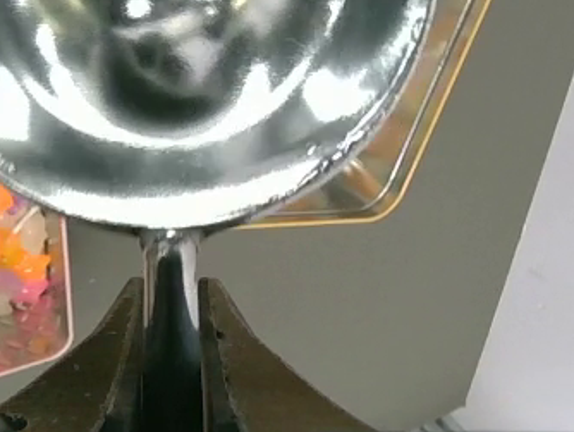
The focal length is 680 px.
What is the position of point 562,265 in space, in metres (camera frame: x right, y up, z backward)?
(0.224, -0.041, -0.586)

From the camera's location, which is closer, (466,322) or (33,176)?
(33,176)

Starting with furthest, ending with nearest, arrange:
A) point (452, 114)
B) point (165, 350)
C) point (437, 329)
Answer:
point (437, 329), point (452, 114), point (165, 350)

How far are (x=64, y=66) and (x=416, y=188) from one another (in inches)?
17.09

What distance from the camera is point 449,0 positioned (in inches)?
14.40

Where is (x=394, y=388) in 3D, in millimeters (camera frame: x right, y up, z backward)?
(98, -160, -650)

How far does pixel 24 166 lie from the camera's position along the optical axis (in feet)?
0.264

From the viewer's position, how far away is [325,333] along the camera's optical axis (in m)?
0.537

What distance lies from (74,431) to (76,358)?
0.088 ft

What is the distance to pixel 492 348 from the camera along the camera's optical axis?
2.272 feet

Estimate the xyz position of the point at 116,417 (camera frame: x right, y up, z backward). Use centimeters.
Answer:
(-2.0, -2.3, -7.5)

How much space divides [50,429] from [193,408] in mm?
29

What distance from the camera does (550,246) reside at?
23.24 inches

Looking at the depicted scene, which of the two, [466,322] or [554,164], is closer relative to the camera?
[554,164]

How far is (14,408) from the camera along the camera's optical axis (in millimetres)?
76

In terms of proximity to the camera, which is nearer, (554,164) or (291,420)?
(291,420)

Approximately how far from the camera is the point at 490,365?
702 mm

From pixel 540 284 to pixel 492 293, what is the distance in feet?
0.152

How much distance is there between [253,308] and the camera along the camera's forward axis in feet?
1.553

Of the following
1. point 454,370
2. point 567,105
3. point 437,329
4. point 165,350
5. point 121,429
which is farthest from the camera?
point 454,370

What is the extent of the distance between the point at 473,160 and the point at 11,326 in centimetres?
34.5

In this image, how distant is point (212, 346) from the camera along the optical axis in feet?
0.339

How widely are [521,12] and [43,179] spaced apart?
1.417ft
